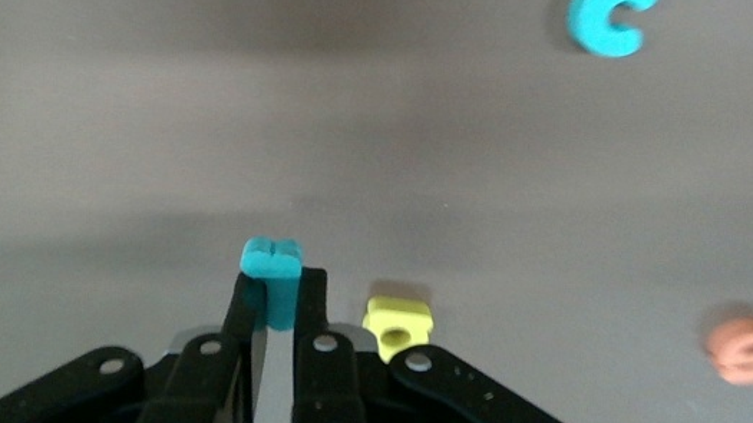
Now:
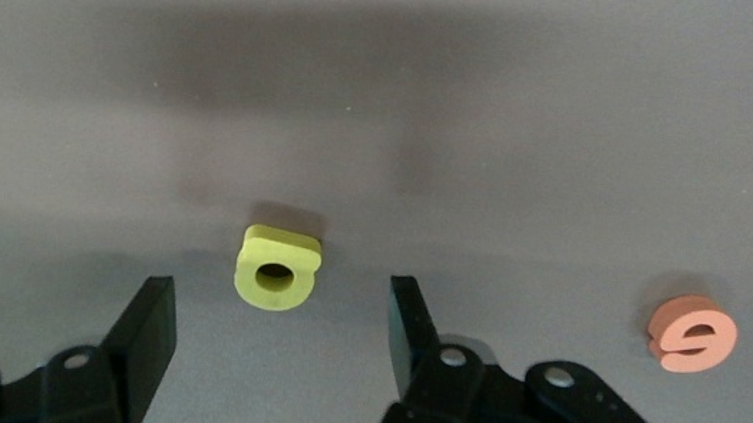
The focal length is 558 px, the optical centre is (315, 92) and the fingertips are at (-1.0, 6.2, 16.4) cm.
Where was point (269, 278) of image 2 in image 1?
[390, 336]
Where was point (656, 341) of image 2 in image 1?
[715, 357]
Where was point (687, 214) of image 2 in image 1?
[735, 256]
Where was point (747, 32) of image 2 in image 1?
out of view
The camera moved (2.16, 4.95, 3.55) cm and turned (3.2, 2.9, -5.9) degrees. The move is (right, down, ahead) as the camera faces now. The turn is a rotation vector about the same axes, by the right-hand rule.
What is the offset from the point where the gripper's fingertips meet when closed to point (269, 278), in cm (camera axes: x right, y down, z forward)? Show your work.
Match in image 1: (390, 336)
Lens distortion: small
Without the rotation = (390, 336) rotated by (-3.2, -2.9, 5.9) degrees = (335, 378)
Shift in y = 378 − 278 = 100 px
Pixels from centre = 378 − 92 = 286 px
Depth = (focal length × move down − pixels from centre × move ahead) / shift = (558 × 4.95 − 286 × 3.55) / 100 = (2762.1 − 1015.3) / 100 = 1746.8 / 100 = 17.5 cm
Right of the camera = (x − centre x) × depth / focal length = (269 − 315) × 17.5 / 558 = -1.4 cm
Down from the camera = (y − centre y) × depth / focal length = (278 − 92) × 17.5 / 558 = 5.8 cm
Offset = (right, down, depth) − fingertips = (-1.4, 5.8, 17.5) − (-1.0, 6.2, 16.4) = (-0.4, -0.4, 1.1) cm
Would closing now pinch that exact spot? maybe
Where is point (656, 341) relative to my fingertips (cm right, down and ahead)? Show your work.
Match in image 1: (715, 357)
Lens distortion: small
Without the rotation = (715, 357) rotated by (-3.2, -2.9, 5.9) degrees = (655, 425)
Shift in y = 425 − 341 = 84 px
Pixels from centre = 425 − 92 = 333 px
Depth = (focal length × move down − pixels from centre × move ahead) / shift = (558 × 4.95 − 333 × 3.55) / 84 = (2762.1 − 1182.15) / 84 = 1579.95 / 84 = 18.8 cm
Right of the camera ≈ 11.6 cm
Down from the camera ≈ 8.5 cm
Offset = (right, down, depth) − fingertips = (11.6, 8.5, 18.8) − (-1.0, 6.2, 16.4) = (12.6, 2.3, 2.4) cm
Would closing now pinch that exact spot? no
